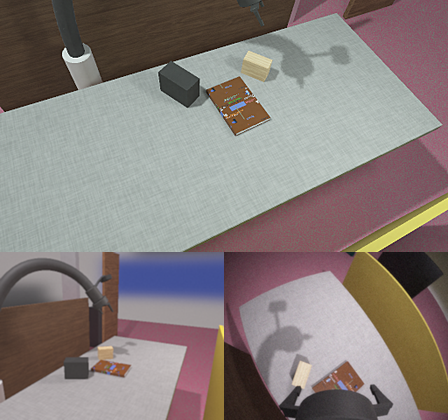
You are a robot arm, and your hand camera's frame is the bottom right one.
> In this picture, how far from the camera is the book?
It's roughly 0.435 metres from the lens.
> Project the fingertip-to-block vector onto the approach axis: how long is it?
0.177 metres from the fingertips.
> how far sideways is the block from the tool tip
Best guess: 0.111 metres left.
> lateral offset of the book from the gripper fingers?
Just about 0.023 metres right.
